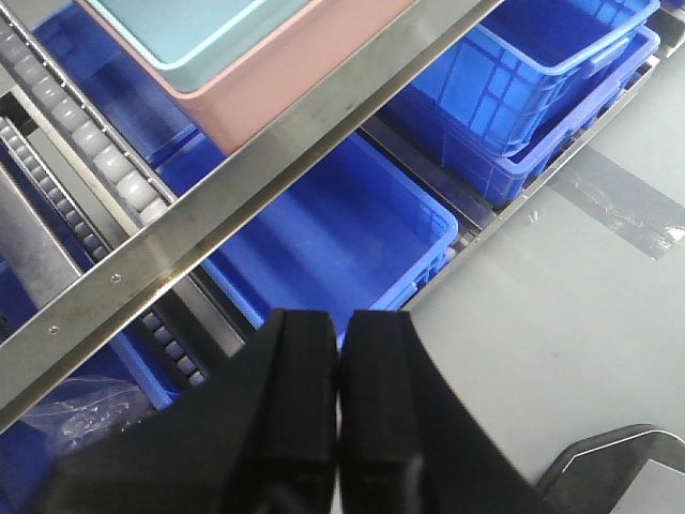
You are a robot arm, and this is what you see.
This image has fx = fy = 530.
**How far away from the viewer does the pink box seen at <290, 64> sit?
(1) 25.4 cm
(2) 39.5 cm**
2

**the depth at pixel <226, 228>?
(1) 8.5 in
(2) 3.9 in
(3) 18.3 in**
3

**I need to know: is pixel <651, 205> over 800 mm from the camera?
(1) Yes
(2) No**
1

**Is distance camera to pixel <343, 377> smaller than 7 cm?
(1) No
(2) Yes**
1

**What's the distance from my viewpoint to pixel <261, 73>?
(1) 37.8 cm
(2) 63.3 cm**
1

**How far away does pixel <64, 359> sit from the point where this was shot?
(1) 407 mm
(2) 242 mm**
1

